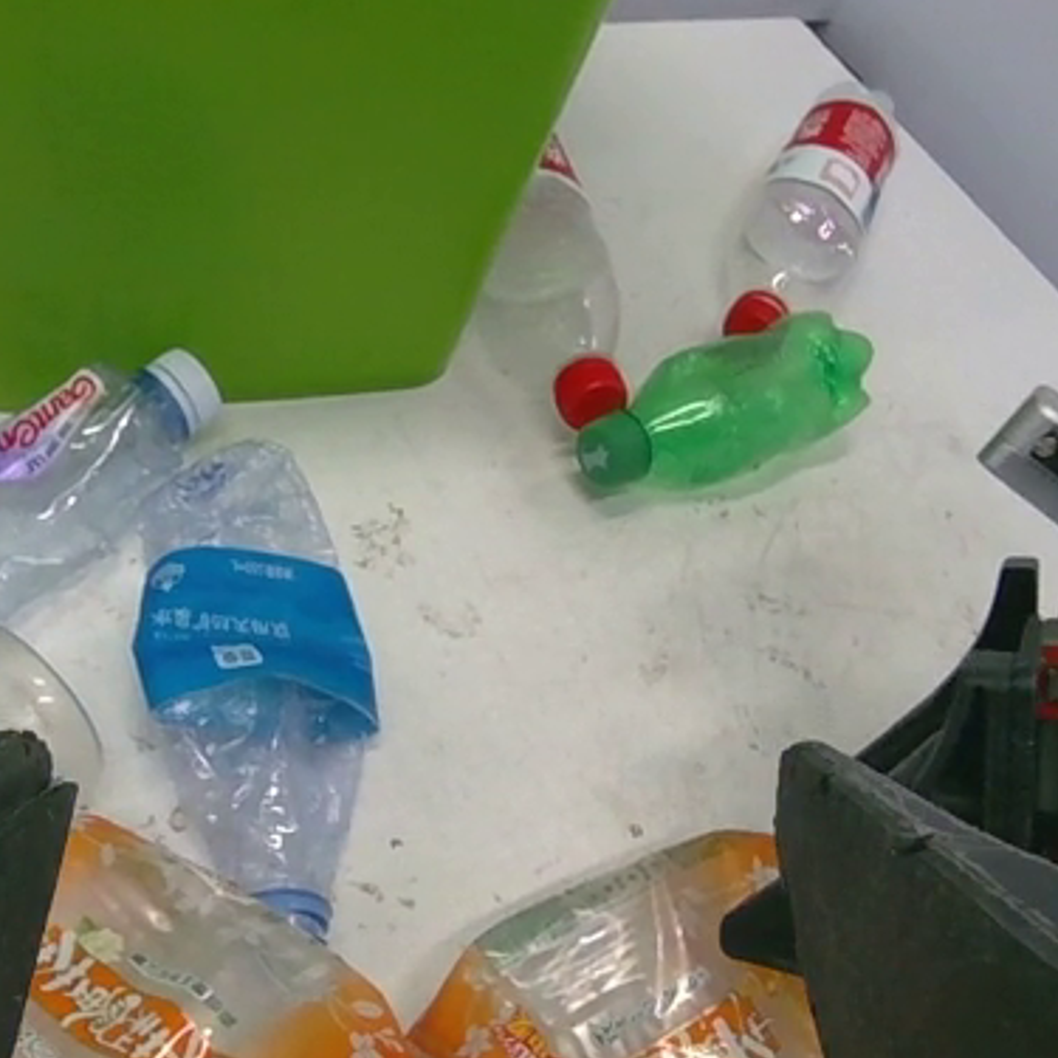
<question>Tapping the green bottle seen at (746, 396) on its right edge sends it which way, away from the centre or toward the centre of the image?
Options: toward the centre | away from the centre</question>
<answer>toward the centre</answer>
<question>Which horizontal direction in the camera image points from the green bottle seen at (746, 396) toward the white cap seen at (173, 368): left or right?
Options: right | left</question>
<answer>left</answer>
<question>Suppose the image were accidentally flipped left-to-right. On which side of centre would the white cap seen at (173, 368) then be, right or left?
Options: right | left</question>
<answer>right</answer>
